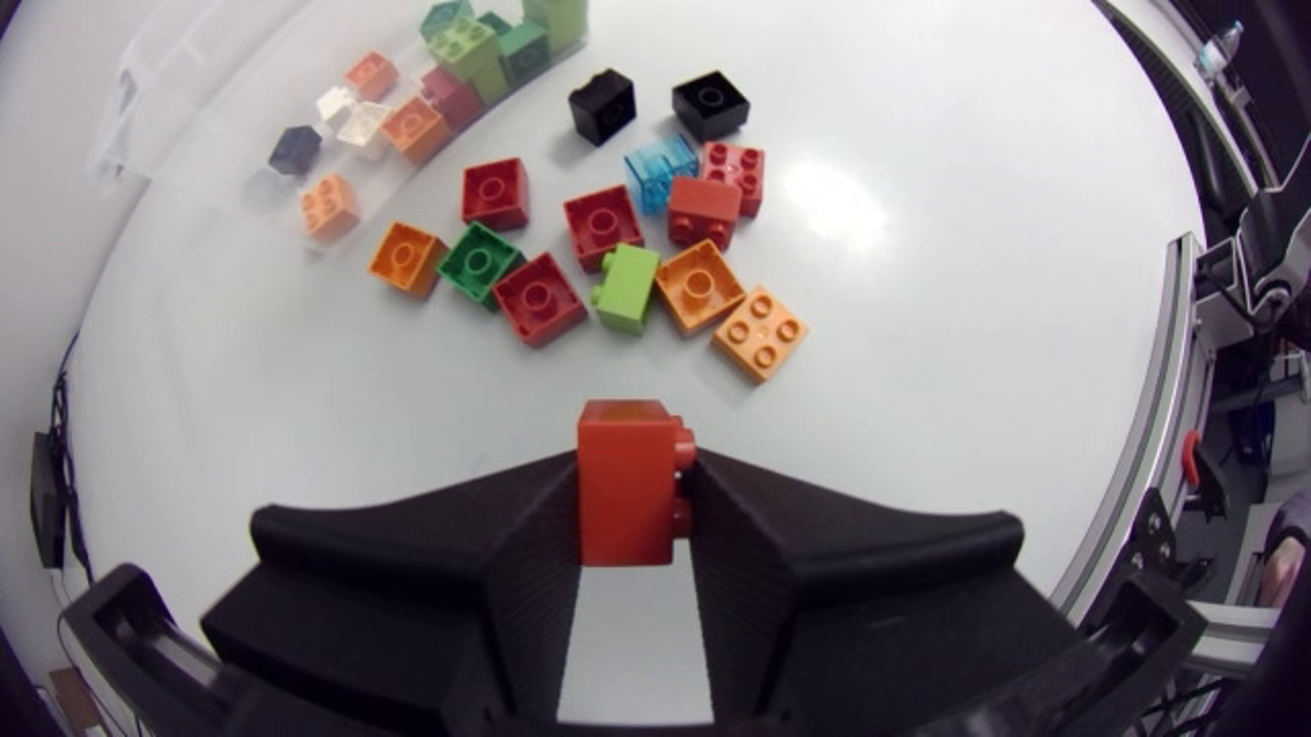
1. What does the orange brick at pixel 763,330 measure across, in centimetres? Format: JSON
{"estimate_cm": 3.0}
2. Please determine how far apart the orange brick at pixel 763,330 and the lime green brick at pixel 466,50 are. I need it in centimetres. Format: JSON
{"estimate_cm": 21.0}
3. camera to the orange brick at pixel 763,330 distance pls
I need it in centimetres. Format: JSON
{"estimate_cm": 19.9}
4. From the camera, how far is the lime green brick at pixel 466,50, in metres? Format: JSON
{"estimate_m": 0.203}
